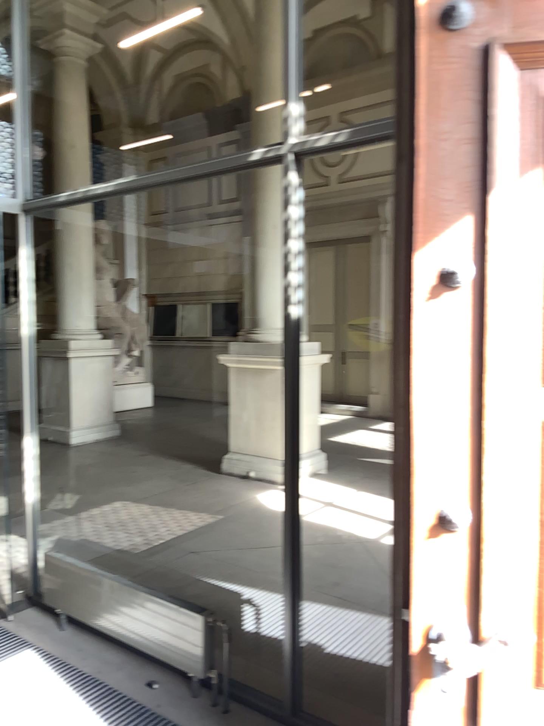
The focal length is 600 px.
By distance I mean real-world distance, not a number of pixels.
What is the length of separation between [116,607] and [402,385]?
7.11 ft

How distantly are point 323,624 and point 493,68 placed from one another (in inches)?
113

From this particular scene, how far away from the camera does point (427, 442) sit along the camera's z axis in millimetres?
1297

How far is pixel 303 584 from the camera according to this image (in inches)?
148

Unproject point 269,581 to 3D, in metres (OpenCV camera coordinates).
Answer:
(-0.01, 1.43, 3.81)

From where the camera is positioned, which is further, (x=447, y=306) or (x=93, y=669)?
(x=93, y=669)

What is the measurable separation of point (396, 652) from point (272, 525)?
11.6 ft

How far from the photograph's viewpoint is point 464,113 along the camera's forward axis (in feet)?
4.07

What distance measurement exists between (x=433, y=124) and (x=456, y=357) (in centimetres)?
49

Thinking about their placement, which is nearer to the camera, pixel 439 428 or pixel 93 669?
pixel 439 428

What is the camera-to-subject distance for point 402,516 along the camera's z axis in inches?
52.4

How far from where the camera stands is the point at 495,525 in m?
1.28

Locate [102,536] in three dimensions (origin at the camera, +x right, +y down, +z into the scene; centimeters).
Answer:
(-128, 137, 455)

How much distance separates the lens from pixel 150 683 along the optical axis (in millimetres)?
2727

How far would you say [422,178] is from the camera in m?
1.27

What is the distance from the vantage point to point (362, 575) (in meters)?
3.93

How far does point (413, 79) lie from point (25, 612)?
11.2 feet

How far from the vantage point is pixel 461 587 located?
1290 mm

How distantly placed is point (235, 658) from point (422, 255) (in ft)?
8.04

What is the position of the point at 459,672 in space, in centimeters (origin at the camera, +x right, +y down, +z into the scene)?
(38, 65, 123)
